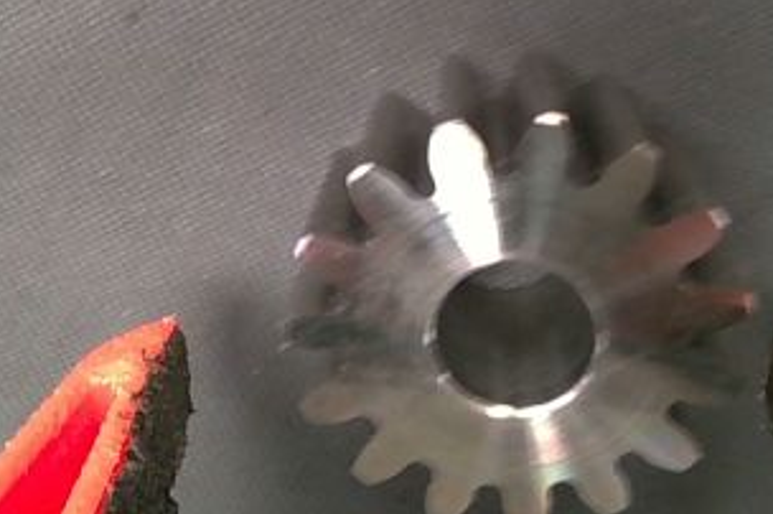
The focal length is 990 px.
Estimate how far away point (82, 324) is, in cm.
11.9
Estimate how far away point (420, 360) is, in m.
0.09
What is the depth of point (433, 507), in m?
0.10
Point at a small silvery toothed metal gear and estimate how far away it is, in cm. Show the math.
Pixel: (502, 301)
Edge pixels: (311, 226), (674, 353)
Size in the image = sqrt((674 - 311)**2 + (353 - 226)**2) = 385 px
Real size ~ 3.4 cm
Depth = focal length * real size / size in the image = 990 * 3.4 / 385 = 8.7 cm
